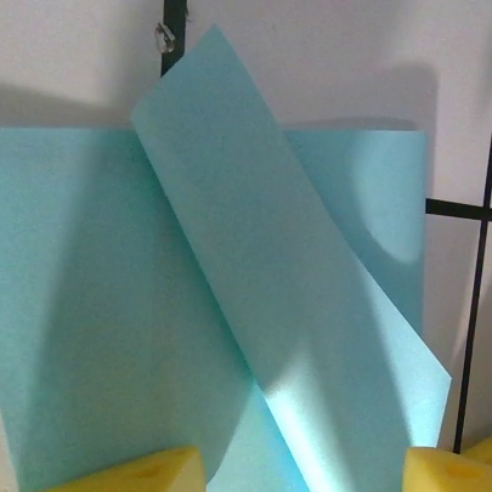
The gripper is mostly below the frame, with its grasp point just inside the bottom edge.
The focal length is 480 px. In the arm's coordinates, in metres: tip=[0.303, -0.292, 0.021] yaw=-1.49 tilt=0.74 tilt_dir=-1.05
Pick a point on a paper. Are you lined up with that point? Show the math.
Paper: pixel (271, 316)
Where the gripper would land if lowered straight down: (261, 444)
Gap right in the image ≈ -0.001 m
Gap up in the image ≈ 0.029 m
Image right, in the arm's axes = (cos(yaw), sin(yaw)) = (cos(-1.49), sin(-1.49)) = (0.081, -0.997)
Image up, in the arm's axes = (-sin(yaw), cos(yaw)) = (0.997, 0.081)
Move = gap right × image right + gap up × image up = -0.001 × (0.081, -0.997) + 0.029 × (0.997, 0.081) = (0.029, 0.003) m
Target = tip + move = (0.303, -0.292) + (0.029, 0.003) = (0.332, -0.289) m
Length of the move = √(0.029² + 0.003²) = 0.029 m
Lined up (within 0.02 m)? 0.029 ≥ 0.02, so no
